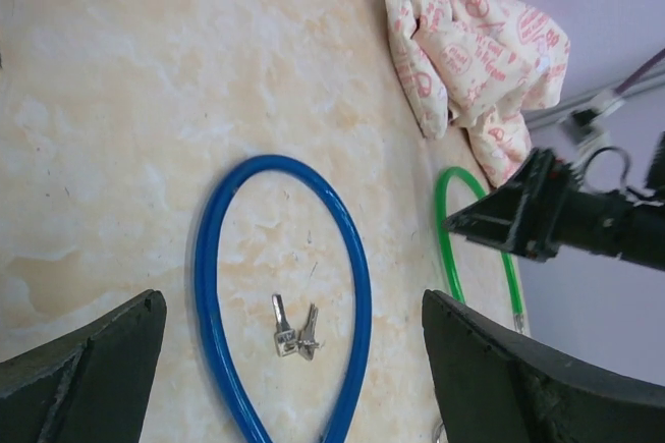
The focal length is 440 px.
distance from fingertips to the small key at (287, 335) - 15 centimetres
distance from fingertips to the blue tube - 18 centimetres
